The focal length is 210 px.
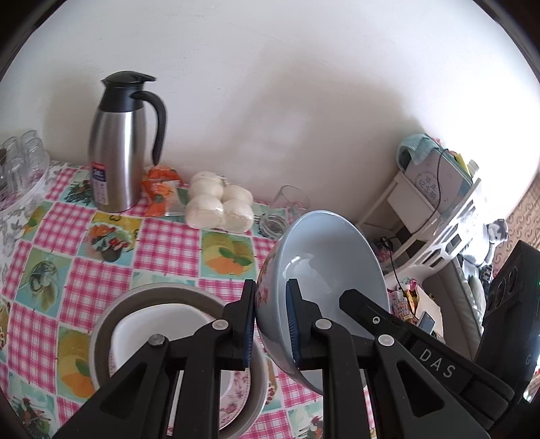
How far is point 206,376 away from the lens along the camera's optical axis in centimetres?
5.1

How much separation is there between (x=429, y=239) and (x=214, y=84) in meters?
0.708

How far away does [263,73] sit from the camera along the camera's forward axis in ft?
1.182

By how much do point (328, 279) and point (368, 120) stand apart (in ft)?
1.741

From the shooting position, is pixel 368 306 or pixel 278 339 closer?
pixel 278 339

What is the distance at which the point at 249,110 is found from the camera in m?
0.426

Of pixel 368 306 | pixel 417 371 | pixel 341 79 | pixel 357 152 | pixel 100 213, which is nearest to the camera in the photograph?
pixel 417 371

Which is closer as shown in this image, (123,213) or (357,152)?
(123,213)

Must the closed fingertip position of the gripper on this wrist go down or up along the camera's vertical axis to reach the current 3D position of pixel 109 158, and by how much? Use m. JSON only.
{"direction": "up", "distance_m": 0.163}

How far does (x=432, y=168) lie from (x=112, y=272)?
815mm

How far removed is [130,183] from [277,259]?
1.270 ft

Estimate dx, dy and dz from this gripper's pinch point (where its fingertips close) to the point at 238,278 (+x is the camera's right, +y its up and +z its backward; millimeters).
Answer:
(-60, -54, -260)

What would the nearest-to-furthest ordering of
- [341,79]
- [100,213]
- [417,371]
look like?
[417,371] < [100,213] < [341,79]

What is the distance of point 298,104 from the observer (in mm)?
431

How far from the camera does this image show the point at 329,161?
0.573 meters

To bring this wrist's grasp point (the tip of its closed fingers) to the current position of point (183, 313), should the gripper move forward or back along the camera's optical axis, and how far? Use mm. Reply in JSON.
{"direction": "forward", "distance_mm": 42}

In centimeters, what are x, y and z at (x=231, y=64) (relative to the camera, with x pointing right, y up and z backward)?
(-8.1, 35.9, -33.2)

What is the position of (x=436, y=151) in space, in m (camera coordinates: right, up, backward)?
(0.475, 0.228, -0.413)

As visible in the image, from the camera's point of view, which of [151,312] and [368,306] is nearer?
[368,306]

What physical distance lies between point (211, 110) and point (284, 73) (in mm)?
189

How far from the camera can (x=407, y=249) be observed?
56.4cm

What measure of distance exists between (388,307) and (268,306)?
0.109 m

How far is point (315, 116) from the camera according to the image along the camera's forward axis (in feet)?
1.512

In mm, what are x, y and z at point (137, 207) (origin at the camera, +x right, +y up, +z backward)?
(-289, 55, -388)

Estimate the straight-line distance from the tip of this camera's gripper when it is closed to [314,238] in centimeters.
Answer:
4.8

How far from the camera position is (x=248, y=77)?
36.3 cm

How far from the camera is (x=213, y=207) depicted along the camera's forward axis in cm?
39.2
